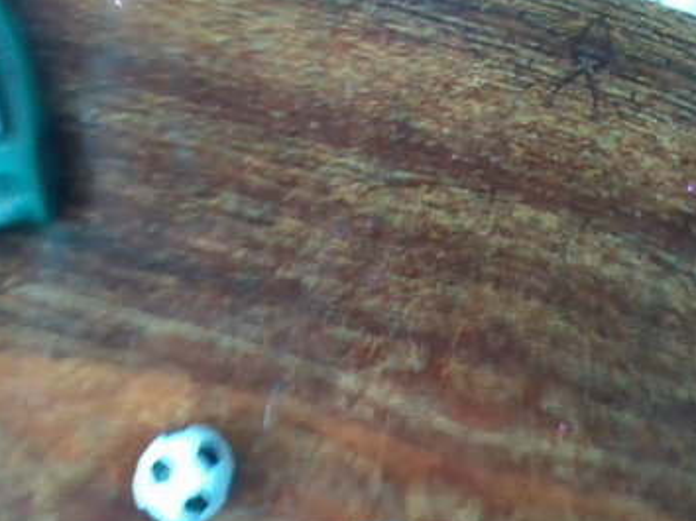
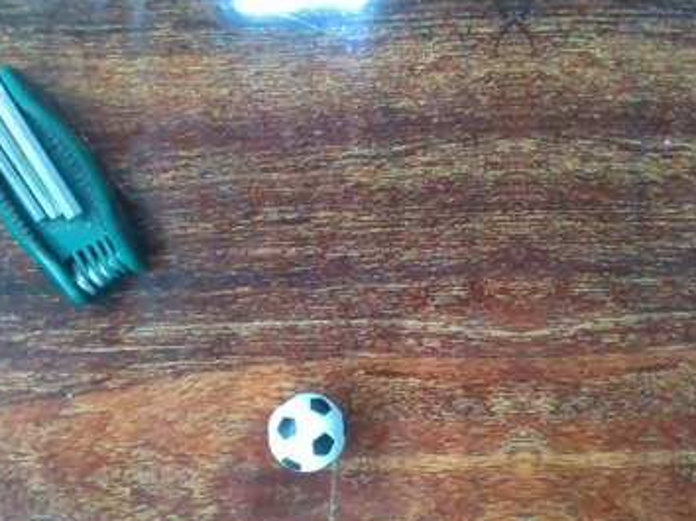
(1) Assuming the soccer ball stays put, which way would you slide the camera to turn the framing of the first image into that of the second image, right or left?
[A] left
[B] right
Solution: A
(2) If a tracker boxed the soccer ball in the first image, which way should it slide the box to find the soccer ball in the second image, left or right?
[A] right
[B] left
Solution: A
